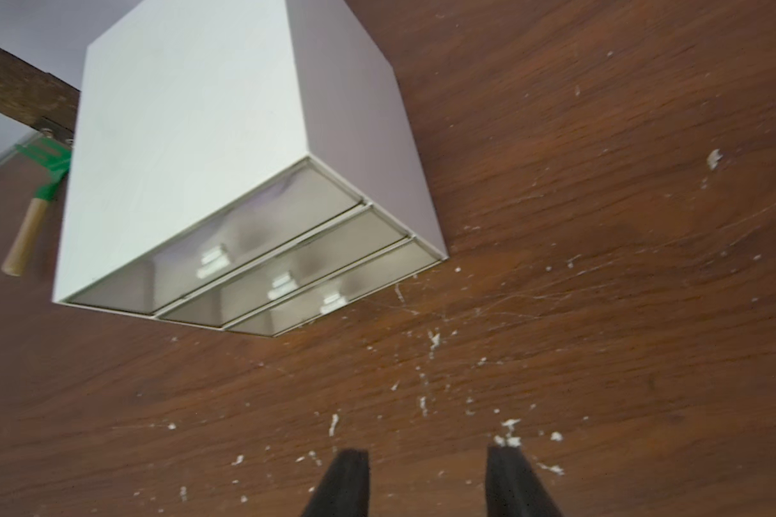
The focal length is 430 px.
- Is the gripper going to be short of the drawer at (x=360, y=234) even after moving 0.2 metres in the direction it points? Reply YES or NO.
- NO.
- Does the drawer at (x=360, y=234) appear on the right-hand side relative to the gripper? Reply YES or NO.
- NO.
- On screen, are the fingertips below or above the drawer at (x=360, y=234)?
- Below.
